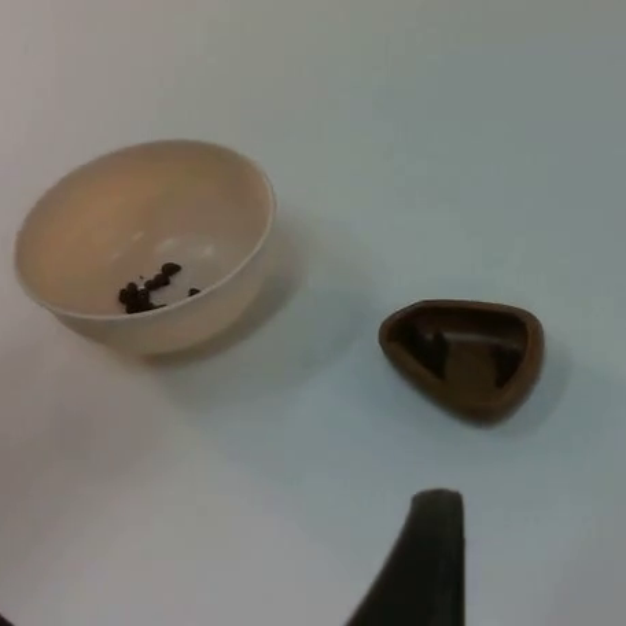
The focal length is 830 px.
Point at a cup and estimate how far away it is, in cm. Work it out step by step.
Location: (466, 397)
Endpoints: (383, 351), (542, 369)
Span in pixels = √((542 − 383)² + (369 − 351)²) = 160 px
Physical span ≈ 8.9 cm
Distance = focal length × physical span ÷ span in pixels = 830 × 8.9 ÷ 160 = 46.2 cm
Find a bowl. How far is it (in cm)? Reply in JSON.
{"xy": [136, 213], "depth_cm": 53.5}
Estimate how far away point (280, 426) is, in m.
0.460
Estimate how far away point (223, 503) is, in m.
0.432
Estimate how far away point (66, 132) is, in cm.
64.4
